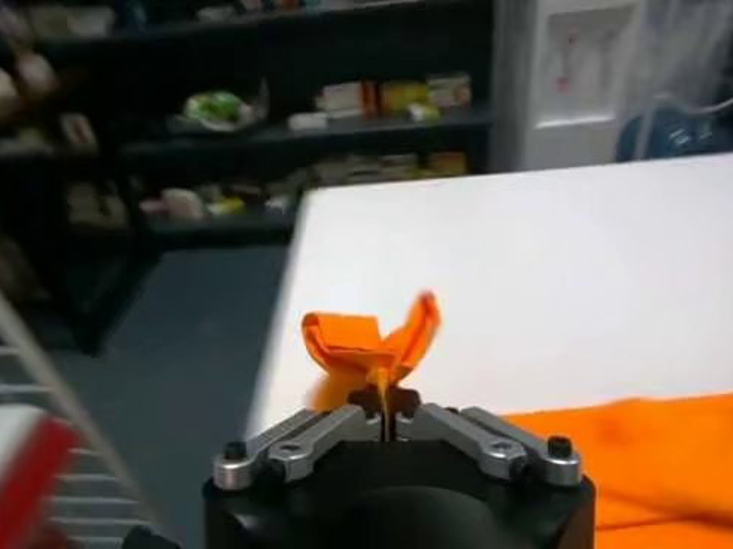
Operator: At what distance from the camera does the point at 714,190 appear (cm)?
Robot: 55.3 centimetres
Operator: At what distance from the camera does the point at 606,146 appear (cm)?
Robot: 160.9 centimetres
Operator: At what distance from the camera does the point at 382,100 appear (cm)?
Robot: 180.0 centimetres
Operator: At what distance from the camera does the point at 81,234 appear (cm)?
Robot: 205.0 centimetres
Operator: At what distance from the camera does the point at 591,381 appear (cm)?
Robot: 36.7 centimetres
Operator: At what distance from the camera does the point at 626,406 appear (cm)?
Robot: 34.2 centimetres
